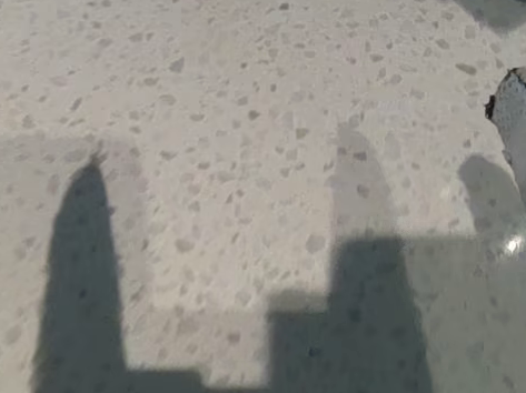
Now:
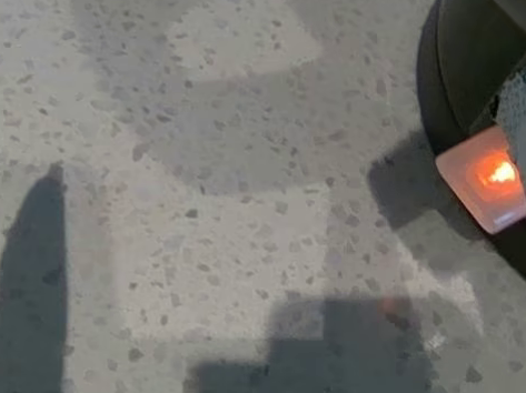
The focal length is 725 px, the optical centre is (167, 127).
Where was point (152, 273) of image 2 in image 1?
[258, 54]
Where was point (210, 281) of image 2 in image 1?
[307, 54]
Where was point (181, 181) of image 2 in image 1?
out of view
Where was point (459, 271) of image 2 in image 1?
[515, 26]
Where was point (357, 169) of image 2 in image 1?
out of view
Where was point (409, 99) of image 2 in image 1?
out of view
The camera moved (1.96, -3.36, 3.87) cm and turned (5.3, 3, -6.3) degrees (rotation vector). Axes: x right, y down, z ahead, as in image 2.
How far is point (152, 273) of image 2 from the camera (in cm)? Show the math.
In image 1: (258, 54)
Lens distortion: small
Without the rotation = (258, 54) rotated by (-5.3, -3, 6.3) degrees = (223, 130)
Shift in y = 130 - 273 = -143 px
Pixels from centre = 130 - 127 = 3 px
Depth = (focal length * move down - pixels from centre * move ahead) / shift = (725 * (-3.36) - 3 * 3.87) / (-143) = (-2436 - 11.61) / (-143) = -2447.61 / (-143) = 17.1 cm
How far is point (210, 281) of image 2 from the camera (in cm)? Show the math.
In image 1: (307, 54)
Lens distortion: small
Without the rotation = (307, 54) rotated by (-5.3, -3, 6.3) degrees = (271, 135)
Shift in y = 135 - 281 = -146 px
Pixels from centre = 135 - 127 = 8 px
Depth = (focal length * move down - pixels from centre * move ahead) / shift = (725 * (-3.36) - 8 * 3.87) / (-146) = (-2436 - 30.96) / (-146) = -2466.96 / (-146) = 16.9 cm
